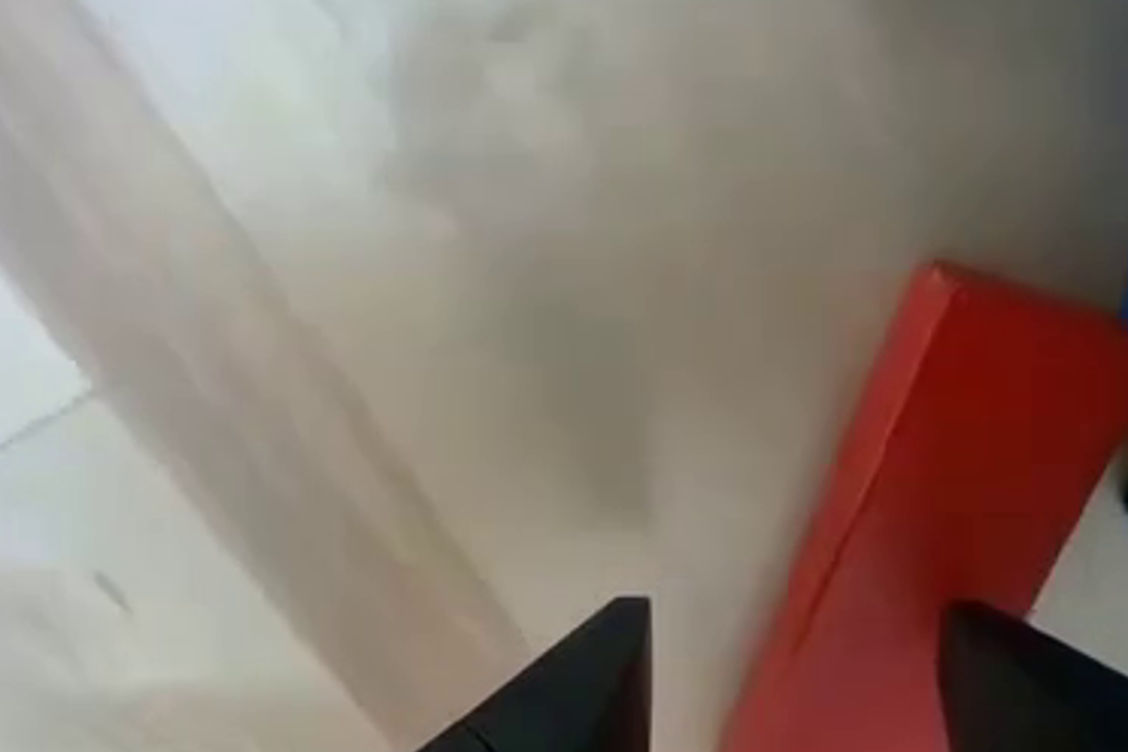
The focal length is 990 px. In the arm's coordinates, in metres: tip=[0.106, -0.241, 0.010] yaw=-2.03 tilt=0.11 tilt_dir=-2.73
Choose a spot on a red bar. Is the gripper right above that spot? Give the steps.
Red bar: pixel (929, 553)
Where the gripper would land: (775, 606)
Offset right in the image ≈ 0.017 m
Offset up in the image ≈ 0.009 m
Image right, in the arm's axes = (cos(yaw), sin(yaw)) = (cos(-2.03), sin(-2.03)) = (-0.443, -0.896)
Image up, in the arm's axes = (-sin(yaw), cos(yaw)) = (0.896, -0.443)
Move = offset right × image right + offset up × image up = 0.017 × (-0.443, -0.896) + 0.009 × (0.896, -0.443) = (0.001, -0.019) m
Goal = tip + move = (0.106, -0.241) + (0.001, -0.019) = (0.107, -0.260) m
Length of the move = √(0.001² + (-0.019)²) = 0.019 m
Lined up (within 0.02 m)? 0.019 < 0.02, so yes
